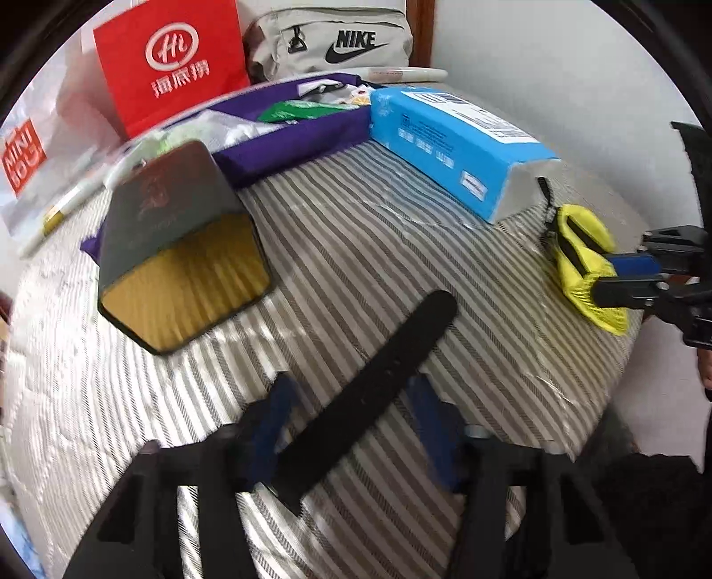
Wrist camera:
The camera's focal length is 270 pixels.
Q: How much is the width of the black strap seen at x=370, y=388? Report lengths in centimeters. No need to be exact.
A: 2 centimeters
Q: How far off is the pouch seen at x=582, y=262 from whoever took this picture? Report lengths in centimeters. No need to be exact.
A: 12 centimeters
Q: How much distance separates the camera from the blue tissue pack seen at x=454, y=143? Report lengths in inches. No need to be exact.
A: 6 inches
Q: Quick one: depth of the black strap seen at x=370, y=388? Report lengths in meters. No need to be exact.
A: 0.12 meters
